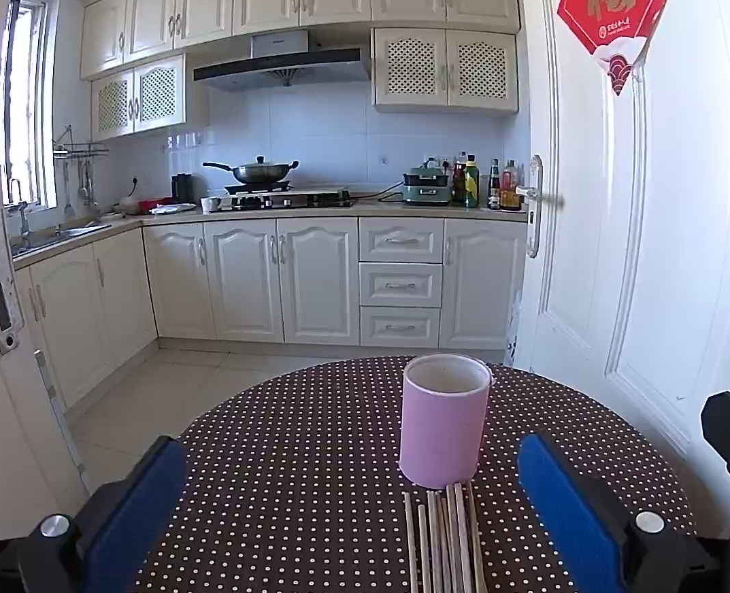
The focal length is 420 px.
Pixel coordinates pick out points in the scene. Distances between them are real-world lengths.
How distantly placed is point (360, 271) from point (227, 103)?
4.615 feet

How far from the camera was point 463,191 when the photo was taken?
2091 millimetres

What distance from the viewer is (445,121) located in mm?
2250

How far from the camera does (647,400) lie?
0.515m

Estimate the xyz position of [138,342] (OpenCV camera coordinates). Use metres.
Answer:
(-1.236, 0.237, 2.063)

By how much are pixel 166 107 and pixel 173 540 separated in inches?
97.65

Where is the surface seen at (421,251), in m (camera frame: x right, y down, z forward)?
(0.265, -0.214, 1.972)

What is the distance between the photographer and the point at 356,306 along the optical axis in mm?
2095

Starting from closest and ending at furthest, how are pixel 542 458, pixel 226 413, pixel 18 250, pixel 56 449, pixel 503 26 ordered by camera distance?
pixel 542 458 < pixel 56 449 < pixel 226 413 < pixel 18 250 < pixel 503 26

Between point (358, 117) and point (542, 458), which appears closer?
point (542, 458)

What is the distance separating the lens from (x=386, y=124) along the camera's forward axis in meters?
2.304

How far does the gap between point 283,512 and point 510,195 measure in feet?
6.359

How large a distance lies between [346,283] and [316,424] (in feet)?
5.314

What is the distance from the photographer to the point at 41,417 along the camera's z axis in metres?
0.326

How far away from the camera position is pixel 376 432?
44.2 cm

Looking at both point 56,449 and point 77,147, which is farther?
point 77,147

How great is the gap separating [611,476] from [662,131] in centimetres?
46.1

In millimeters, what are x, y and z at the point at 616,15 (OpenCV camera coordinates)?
(404, -458, 476)

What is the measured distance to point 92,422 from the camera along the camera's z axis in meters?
1.536

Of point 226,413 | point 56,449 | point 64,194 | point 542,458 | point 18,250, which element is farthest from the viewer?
point 64,194

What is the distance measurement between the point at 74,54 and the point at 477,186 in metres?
2.582

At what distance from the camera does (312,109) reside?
2318 millimetres
